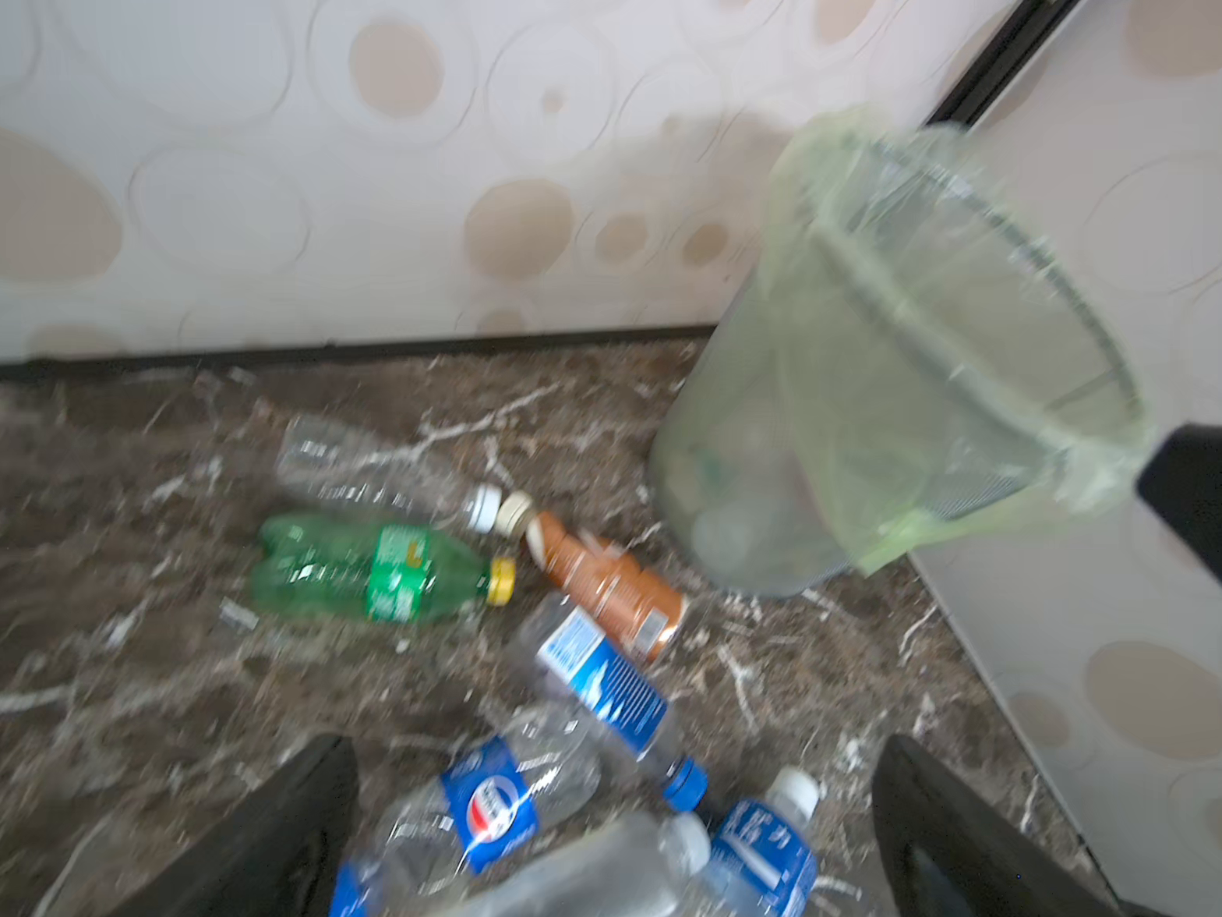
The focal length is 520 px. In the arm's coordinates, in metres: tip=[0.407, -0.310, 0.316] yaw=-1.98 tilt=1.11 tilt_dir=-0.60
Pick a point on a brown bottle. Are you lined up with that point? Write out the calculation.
Brown bottle: at (627, 596)
Going straight down, the gripper lands at: (440, 833)
Offset right in the image ≈ 0.108 m
Offset up in the image ≈ 0.137 m
Image right, in the arm's axes = (cos(yaw), sin(yaw)) = (cos(-1.98), sin(-1.98)) = (-0.398, -0.917)
Image up, in the arm's axes = (-sin(yaw), cos(yaw)) = (0.917, -0.398)
Move = offset right × image right + offset up × image up = 0.108 × (-0.398, -0.917) + 0.137 × (0.917, -0.398) = (0.083, -0.154) m
Target = tip + move = (0.407, -0.310) + (0.083, -0.154) = (0.490, -0.464) m
Length of the move = √(0.083² + (-0.154)²) = 0.175 m
Lined up (within 0.02 m)? 0.175 ≥ 0.02, so no
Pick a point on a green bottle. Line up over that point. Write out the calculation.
Green bottle: at (398, 573)
Going straight down, the gripper lands at: (440, 833)
Offset right in the image ≈ -0.051 m
Offset up in the image ≈ 0.130 m
Image right, in the arm's axes = (cos(yaw), sin(yaw)) = (cos(-1.98), sin(-1.98)) = (-0.398, -0.917)
Image up, in the arm's axes = (-sin(yaw), cos(yaw)) = (0.917, -0.398)
Move = offset right × image right + offset up × image up = -0.051 × (-0.398, -0.917) + 0.130 × (0.917, -0.398) = (0.140, -0.005) m
Target = tip + move = (0.407, -0.310) + (0.140, -0.005) = (0.547, -0.315) m
Length of the move = √(0.140² + (-0.005)²) = 0.140 m
Already lined up (within 0.02 m)? 0.140 ≥ 0.02, so no
